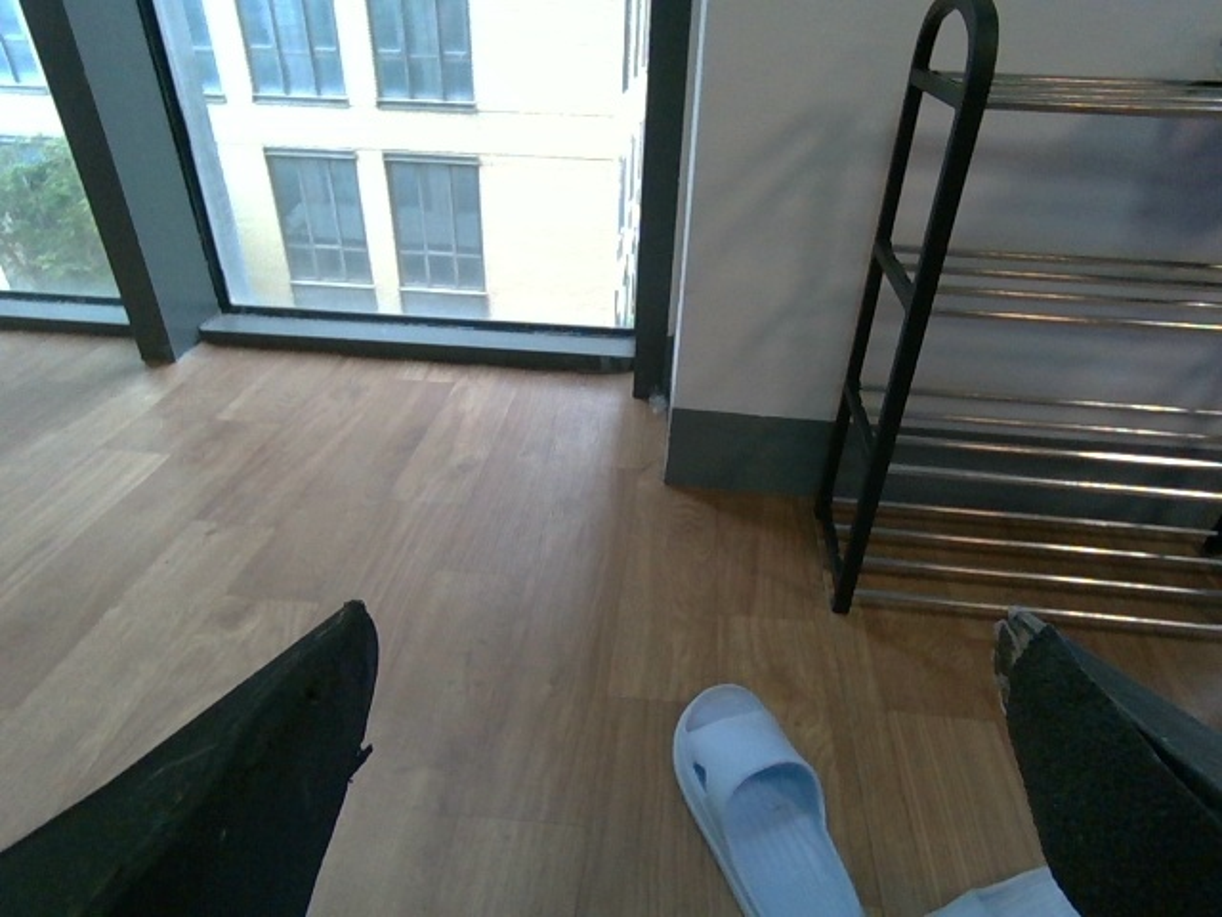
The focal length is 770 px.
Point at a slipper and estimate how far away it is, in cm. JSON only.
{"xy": [764, 810], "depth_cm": 57.8}
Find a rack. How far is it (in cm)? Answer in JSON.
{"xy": [919, 306], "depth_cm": 57.6}
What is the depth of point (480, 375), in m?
1.29
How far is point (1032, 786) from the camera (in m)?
0.09
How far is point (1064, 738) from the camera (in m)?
0.08
